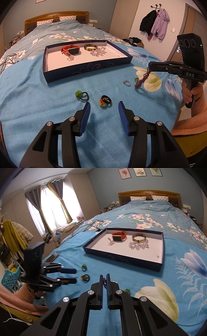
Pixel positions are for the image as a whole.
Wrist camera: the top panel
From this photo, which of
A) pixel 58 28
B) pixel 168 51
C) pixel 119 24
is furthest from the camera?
pixel 119 24

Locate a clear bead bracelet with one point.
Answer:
[98,51]

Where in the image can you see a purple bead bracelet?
(143, 79)

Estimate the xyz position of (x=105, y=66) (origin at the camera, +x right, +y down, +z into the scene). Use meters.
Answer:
(0.002, -0.050, 0.234)

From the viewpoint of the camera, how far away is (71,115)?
12.1 cm

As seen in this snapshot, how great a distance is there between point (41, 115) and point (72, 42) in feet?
0.975

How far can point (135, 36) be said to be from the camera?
64.90 inches

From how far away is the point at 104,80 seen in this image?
202mm

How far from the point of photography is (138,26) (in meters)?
1.435

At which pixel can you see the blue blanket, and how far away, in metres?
[39, 103], 0.115 metres

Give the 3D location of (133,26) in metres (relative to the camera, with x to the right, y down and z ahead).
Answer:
(0.736, -1.469, 1.573)

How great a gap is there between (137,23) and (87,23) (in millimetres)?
1412

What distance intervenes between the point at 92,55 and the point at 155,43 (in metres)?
1.676

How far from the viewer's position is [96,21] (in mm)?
1903

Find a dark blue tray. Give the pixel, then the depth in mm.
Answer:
(90, 66), 203 mm

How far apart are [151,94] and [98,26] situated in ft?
8.638

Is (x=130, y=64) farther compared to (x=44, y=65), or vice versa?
(x=130, y=64)

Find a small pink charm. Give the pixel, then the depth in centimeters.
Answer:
[70,57], 23.6 centimeters

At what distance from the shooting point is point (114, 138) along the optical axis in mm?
108

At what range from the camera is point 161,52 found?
4.034ft

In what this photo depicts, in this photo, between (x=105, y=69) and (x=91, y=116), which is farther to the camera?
(x=105, y=69)

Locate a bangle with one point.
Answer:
[90, 47]

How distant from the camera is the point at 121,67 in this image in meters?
0.265
